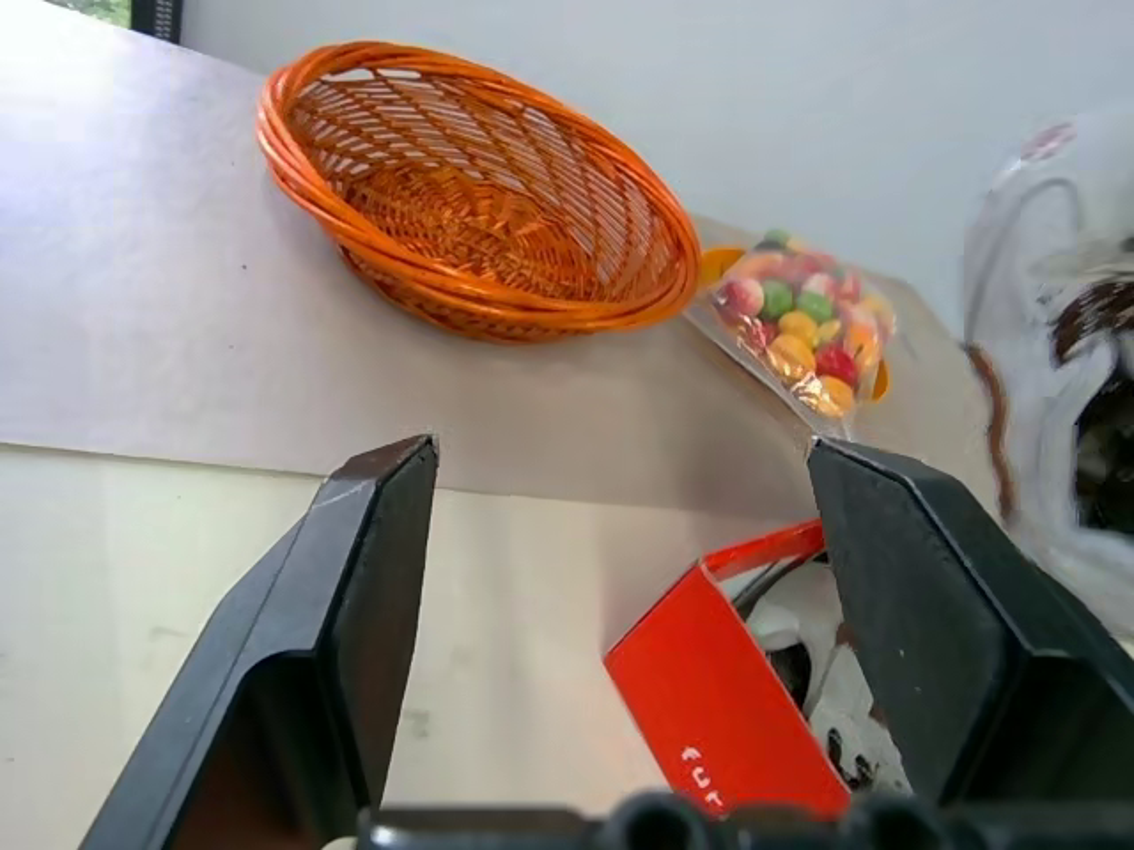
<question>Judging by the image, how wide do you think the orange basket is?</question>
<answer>22.1 centimetres</answer>
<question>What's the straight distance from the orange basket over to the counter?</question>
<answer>20.1 centimetres</answer>
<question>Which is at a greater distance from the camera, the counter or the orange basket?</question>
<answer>the orange basket</answer>
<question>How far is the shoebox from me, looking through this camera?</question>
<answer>22.4 centimetres</answer>
